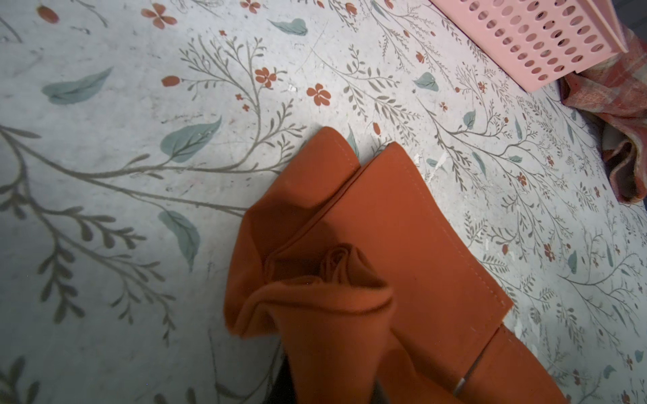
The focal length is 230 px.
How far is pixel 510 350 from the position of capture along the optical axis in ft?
0.523

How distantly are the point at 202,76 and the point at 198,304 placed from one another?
107 mm

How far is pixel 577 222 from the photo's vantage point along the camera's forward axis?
0.280 metres

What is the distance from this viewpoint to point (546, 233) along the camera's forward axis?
0.790ft

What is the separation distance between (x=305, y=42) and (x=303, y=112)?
0.172ft

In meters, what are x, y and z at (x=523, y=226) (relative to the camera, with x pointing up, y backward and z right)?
(-0.023, -0.224, 0.199)

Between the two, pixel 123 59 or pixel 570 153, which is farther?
pixel 570 153

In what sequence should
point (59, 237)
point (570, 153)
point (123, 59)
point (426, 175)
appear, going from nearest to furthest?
point (59, 237) → point (123, 59) → point (426, 175) → point (570, 153)

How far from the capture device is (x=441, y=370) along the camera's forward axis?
0.213ft

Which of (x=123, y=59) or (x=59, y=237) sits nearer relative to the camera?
(x=59, y=237)

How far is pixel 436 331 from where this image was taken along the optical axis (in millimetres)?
137

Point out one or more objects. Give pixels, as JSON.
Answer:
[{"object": "rolled cloth", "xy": [328, 314]}]

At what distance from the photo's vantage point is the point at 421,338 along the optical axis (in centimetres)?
13.1

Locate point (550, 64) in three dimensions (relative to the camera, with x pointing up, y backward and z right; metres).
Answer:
(0.152, -0.267, 0.270)

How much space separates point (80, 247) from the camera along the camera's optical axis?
0.279 feet

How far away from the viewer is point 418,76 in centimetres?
20.6

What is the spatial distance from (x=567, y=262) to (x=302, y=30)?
342mm
